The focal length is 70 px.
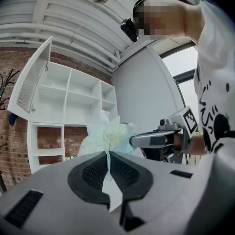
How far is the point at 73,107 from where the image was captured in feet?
2.552

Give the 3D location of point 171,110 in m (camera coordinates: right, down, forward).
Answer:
(0.720, -0.092, 0.824)

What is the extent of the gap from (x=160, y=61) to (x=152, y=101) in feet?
2.393

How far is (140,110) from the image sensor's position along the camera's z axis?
1.124m

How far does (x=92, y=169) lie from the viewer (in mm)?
64

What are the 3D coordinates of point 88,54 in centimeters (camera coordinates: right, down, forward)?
(-52.8, -123.7, 98.2)

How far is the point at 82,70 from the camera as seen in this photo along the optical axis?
1.052 m

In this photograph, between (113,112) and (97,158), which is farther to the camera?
(113,112)

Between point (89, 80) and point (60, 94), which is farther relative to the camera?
point (89, 80)

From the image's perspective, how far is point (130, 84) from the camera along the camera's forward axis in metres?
1.293

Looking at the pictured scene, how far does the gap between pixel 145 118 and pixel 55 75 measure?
1.410 meters

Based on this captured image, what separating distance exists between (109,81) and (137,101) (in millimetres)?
892

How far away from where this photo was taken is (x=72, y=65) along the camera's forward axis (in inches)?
35.93

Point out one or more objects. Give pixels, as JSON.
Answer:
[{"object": "pack", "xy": [106, 135]}]

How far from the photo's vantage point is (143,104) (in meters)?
1.100

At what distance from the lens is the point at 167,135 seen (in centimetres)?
14.3

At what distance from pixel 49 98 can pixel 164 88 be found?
59.38 inches

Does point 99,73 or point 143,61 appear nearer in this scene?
point 143,61
